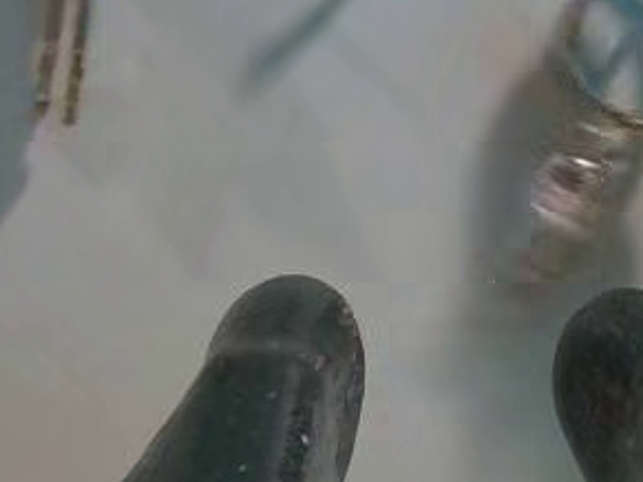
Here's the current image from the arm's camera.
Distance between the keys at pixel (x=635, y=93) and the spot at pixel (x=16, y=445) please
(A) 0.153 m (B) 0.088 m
A
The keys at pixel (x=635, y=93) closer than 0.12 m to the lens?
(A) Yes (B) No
B
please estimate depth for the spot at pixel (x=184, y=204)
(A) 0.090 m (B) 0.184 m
B
